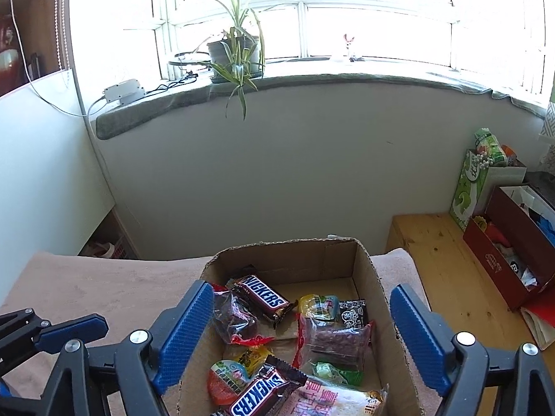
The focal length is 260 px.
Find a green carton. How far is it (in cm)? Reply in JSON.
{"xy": [471, 191], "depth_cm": 65.0}
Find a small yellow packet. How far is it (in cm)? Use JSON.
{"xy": [255, 355], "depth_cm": 22.3}
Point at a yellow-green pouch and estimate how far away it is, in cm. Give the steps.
Pixel: (319, 305)
Endpoints: (298, 306), (339, 308)
Apparent size = √((339 - 298)² + (308 - 306)²) = 41 px
Real size ≈ 4.2 cm
Depth = focal length · real size / apparent size = 260 · 4.2 / 41 = 26.6 cm
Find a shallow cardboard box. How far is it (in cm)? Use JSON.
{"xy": [365, 264], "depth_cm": 25.7}
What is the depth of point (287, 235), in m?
0.839
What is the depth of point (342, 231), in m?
0.835
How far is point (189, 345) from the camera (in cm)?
8.3
